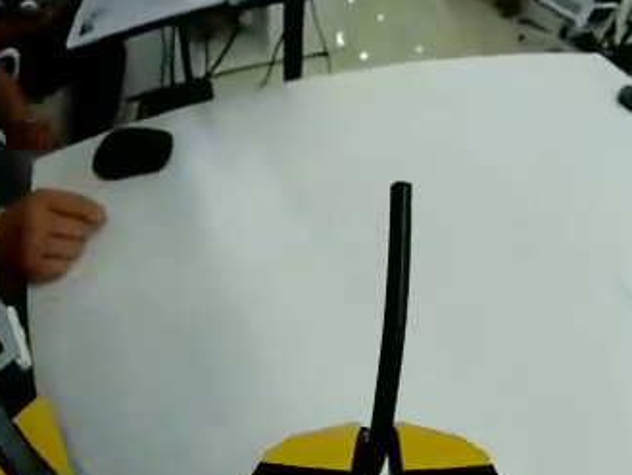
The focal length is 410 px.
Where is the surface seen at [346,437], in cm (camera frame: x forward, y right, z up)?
(9.3, 0.7, -5.0)

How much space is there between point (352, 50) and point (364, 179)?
1999 mm

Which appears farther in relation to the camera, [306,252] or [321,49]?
[321,49]

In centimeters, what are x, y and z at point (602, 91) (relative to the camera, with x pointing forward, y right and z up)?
(63.7, 57.5, 29.9)

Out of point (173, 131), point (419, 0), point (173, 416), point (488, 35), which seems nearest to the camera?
point (173, 416)

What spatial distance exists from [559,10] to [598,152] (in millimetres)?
2267

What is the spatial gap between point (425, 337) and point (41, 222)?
357 mm

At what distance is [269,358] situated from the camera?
0.31 m

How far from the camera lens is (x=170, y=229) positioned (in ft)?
1.24

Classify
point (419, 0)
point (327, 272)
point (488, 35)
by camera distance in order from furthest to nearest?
point (419, 0), point (488, 35), point (327, 272)

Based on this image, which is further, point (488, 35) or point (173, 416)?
point (488, 35)

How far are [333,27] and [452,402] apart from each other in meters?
2.52

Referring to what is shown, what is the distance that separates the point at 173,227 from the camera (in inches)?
14.94

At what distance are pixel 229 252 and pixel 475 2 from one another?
11.776ft

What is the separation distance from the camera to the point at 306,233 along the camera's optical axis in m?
0.38

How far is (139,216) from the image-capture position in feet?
1.26

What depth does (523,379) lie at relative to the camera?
29.6 centimetres

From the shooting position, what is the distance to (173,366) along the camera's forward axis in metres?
0.30

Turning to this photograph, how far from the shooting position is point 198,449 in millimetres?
259

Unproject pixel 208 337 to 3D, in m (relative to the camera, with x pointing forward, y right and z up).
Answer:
(0.314, -0.088, -0.080)

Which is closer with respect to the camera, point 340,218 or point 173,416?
point 173,416

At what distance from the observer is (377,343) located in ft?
1.04

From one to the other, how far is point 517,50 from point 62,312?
297.0 cm
